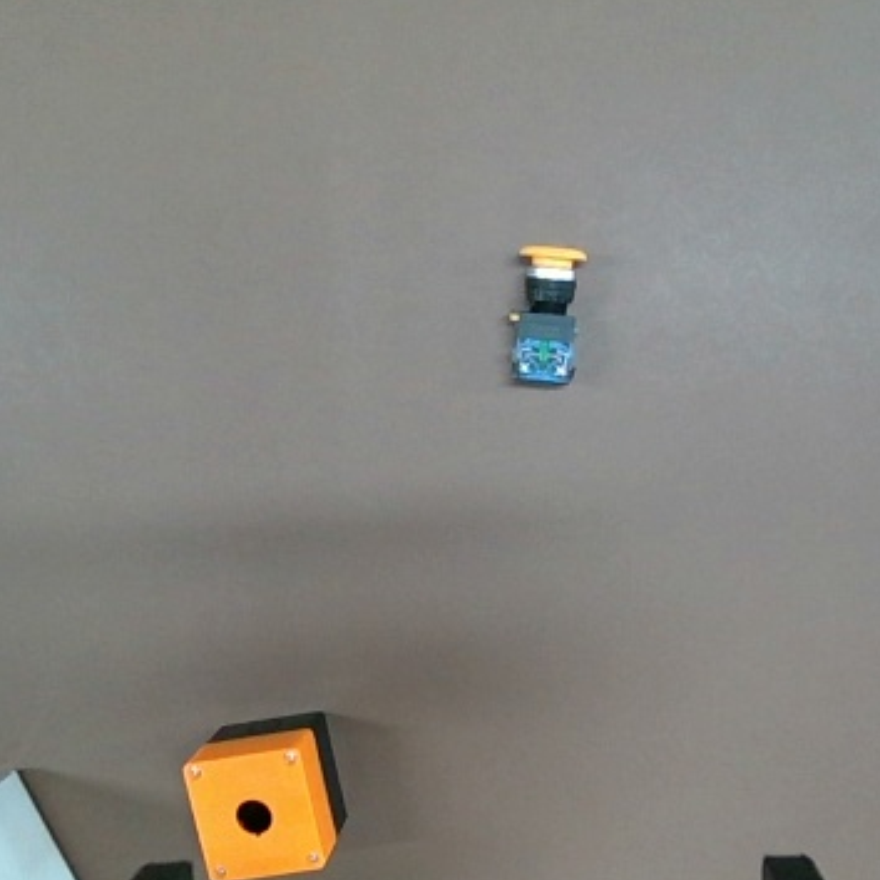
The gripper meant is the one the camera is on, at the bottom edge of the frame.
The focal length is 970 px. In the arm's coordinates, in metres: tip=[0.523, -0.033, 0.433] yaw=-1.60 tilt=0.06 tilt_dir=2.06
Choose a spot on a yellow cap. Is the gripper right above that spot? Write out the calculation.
Yellow cap: pixel (545, 259)
Where the gripper would land: (554, 519)
Offset right in the image ≈ -0.002 m
Offset up in the image ≈ 0.153 m
Image right, in the arm's axes = (cos(yaw), sin(yaw)) = (cos(-1.60), sin(-1.60)) = (-0.029, -1.000)
Image up, in the arm's axes = (-sin(yaw), cos(yaw)) = (1.000, -0.029)
Move = offset right × image right + offset up × image up = -0.002 × (-0.029, -1.000) + 0.153 × (1.000, -0.029) = (0.153, -0.002) m
Goal = tip + move = (0.523, -0.033) + (0.153, -0.002) = (0.676, -0.035) m
Length of the move = √(0.153² + (-0.002)²) = 0.153 m
Lined up (within 0.02 m)? 0.153 ≥ 0.02, so no
